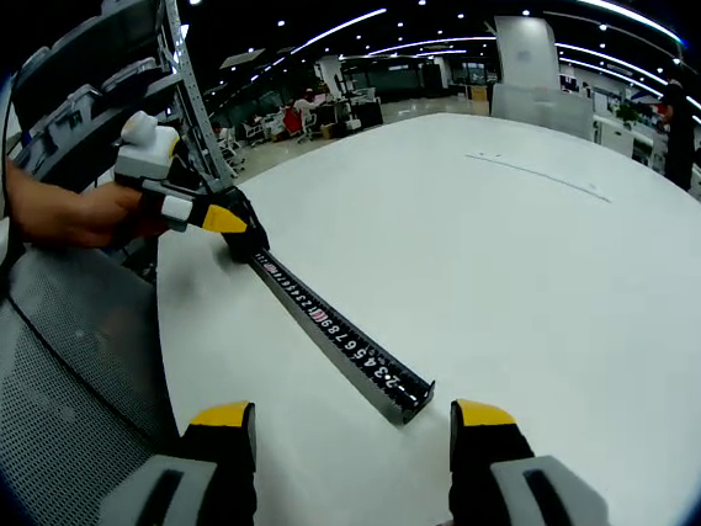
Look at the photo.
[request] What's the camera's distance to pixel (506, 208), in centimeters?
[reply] 27.7cm.
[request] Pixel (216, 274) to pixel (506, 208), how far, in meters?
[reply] 0.374m.
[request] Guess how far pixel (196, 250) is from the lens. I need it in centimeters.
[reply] 37.6cm.
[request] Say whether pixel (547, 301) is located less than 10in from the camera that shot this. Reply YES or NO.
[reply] YES.
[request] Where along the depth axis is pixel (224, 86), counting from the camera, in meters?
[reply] 4.536m.
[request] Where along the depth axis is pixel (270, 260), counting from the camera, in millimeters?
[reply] 277mm.
